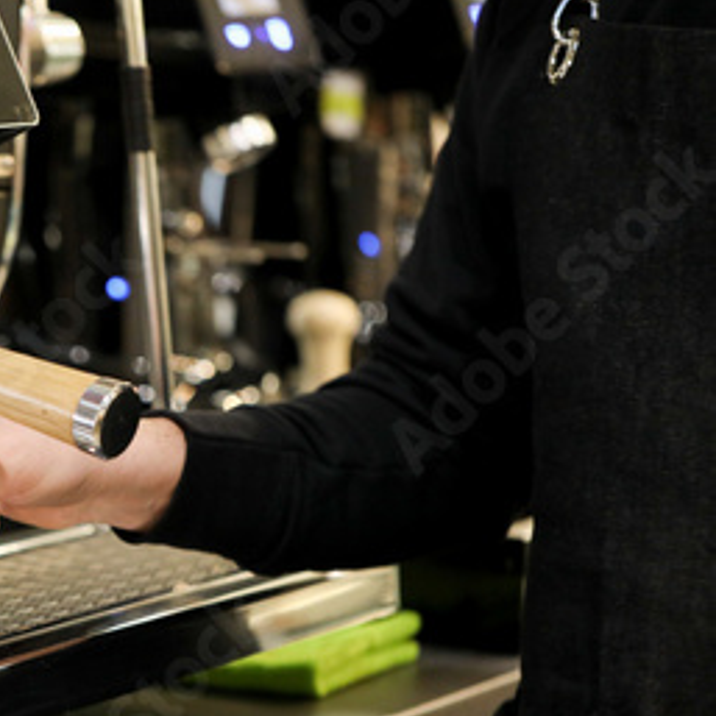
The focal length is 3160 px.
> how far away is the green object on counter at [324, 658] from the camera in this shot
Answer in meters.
About 1.856 meters.
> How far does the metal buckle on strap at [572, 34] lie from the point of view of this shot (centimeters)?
About 177.0 centimeters.
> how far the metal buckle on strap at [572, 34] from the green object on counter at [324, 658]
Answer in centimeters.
About 38.9 centimeters.
